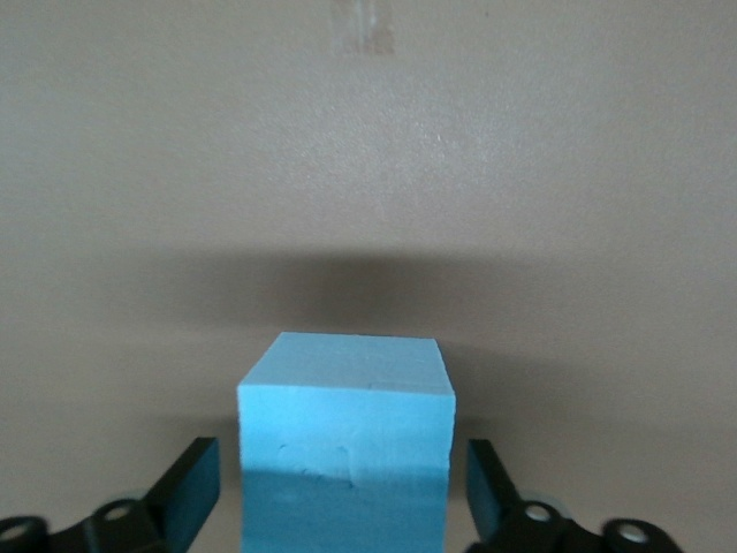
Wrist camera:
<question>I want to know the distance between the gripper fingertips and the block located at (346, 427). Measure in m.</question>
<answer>0.047 m.</answer>
